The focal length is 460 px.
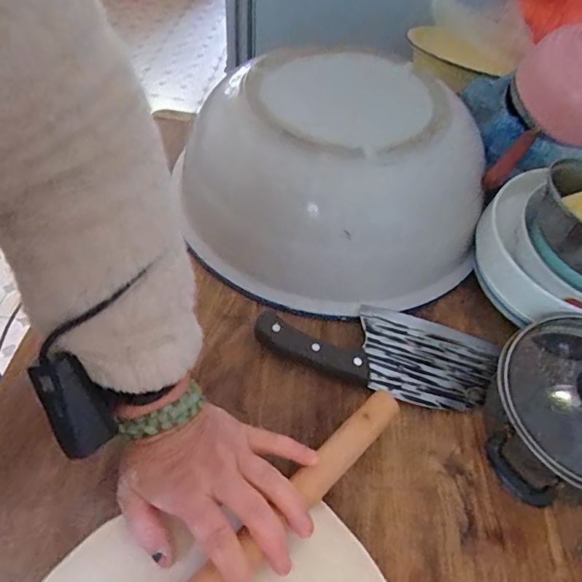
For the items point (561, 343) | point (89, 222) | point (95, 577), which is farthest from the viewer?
point (561, 343)

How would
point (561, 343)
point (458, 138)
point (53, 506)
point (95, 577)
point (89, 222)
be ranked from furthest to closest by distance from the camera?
point (458, 138), point (561, 343), point (53, 506), point (95, 577), point (89, 222)

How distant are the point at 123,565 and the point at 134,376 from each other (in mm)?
133

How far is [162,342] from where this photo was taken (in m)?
0.32

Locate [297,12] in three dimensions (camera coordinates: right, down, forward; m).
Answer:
(0.014, -0.549, 0.918)

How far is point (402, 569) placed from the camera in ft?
1.13

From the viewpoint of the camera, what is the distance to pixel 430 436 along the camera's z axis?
40.7 centimetres

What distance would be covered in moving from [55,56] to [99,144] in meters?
0.05

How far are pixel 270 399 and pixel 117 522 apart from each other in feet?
0.50

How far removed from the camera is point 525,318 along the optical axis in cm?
43.5

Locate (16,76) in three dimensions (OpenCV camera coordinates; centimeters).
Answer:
(-12.2, -9.5, 20.7)

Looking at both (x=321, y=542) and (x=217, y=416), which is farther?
(x=217, y=416)

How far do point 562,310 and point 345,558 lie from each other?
0.911 feet

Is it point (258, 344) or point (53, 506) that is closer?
point (53, 506)

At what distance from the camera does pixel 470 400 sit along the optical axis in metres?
0.42

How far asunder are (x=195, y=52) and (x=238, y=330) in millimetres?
2526

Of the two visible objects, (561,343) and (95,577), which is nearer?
(95,577)

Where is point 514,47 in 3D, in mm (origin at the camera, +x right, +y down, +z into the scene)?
(266, -290, 552)

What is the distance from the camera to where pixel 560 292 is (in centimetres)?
40.6

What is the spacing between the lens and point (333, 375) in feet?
1.38

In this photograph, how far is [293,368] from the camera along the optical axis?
425 millimetres

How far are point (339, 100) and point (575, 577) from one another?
1.560 ft

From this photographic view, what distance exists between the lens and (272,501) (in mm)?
323
